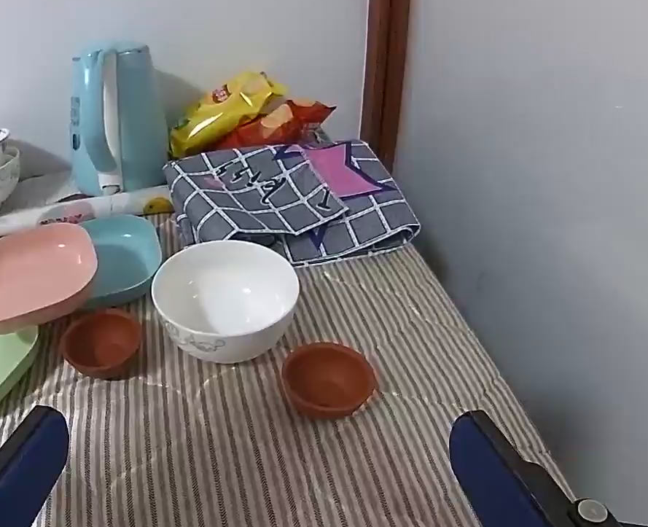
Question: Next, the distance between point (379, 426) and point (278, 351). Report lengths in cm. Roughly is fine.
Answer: 11 cm.

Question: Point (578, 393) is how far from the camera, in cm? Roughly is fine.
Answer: 44 cm.

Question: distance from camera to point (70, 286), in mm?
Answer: 370 mm.

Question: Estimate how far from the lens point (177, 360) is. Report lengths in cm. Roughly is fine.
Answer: 37 cm.

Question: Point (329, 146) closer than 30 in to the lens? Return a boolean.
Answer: True

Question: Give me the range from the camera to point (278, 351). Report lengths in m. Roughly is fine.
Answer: 0.39 m.

